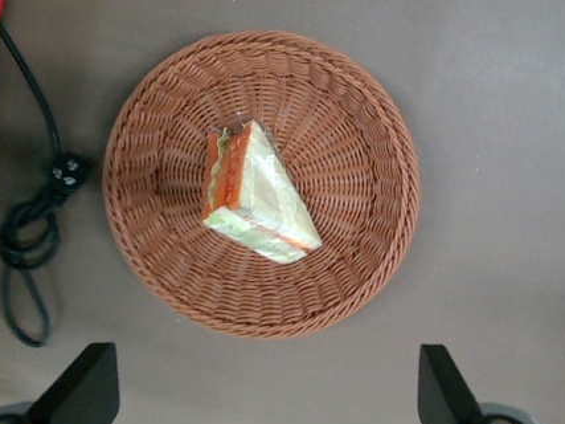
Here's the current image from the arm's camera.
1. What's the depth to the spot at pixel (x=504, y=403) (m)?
Around 0.588 m
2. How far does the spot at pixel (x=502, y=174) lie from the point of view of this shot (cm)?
Around 51.0 cm
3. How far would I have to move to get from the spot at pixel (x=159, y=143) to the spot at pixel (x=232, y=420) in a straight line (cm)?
Around 33.5 cm
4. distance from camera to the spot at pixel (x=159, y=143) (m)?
Around 0.510 m
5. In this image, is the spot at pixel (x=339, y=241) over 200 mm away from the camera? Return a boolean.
True
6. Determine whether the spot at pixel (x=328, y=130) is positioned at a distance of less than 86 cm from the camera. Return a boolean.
True
